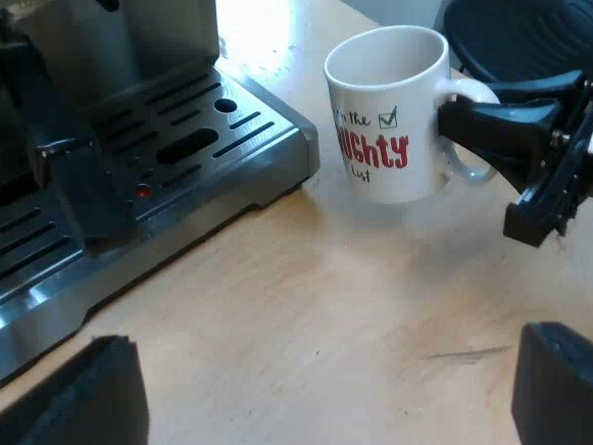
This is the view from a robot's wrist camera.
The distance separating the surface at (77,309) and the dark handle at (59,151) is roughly 169 mm.
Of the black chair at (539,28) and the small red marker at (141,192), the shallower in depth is the small red marker.
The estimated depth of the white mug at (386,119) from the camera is 380 mm.
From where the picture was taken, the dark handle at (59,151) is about 251 mm away.
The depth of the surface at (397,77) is 433 mm.
